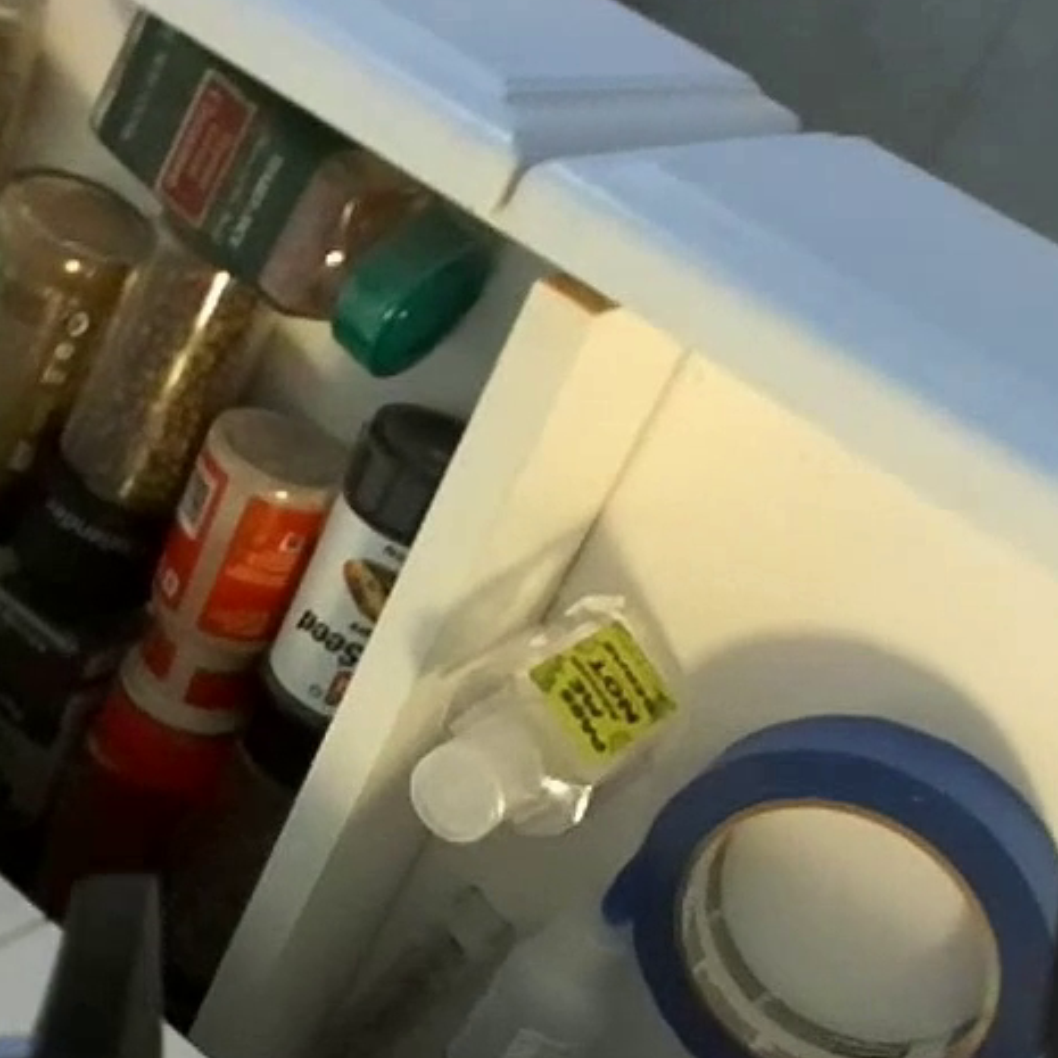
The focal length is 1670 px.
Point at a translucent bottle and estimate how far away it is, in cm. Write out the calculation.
Pixel: (567, 706)
Edges: (476, 661), (597, 791)
Span in the image = √((597 − 476)² + (791 − 661)²) = 178 px
Actual span ≈ 4.5 cm
Depth = focal length × actual span ÷ span in the image = 1670 × 4.5 ÷ 178 = 42.2 cm
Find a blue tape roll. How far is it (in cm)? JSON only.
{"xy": [849, 763], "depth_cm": 39.6}
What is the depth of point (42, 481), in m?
0.504
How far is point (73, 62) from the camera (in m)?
0.492
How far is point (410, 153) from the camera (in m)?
0.311
